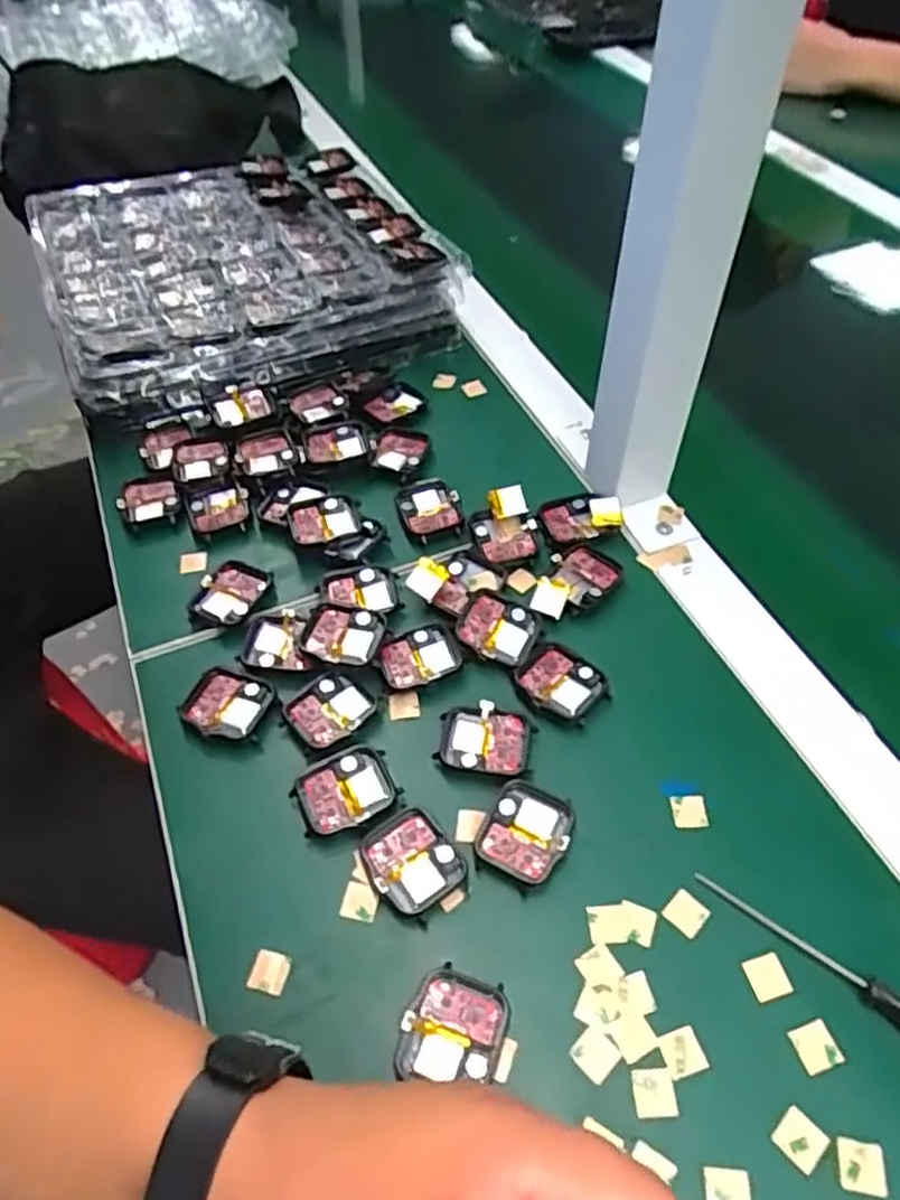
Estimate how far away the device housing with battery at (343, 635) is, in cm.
41.7
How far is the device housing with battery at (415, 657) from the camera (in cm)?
41.4
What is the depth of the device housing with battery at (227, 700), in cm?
40.2
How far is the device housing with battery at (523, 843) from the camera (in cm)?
35.1
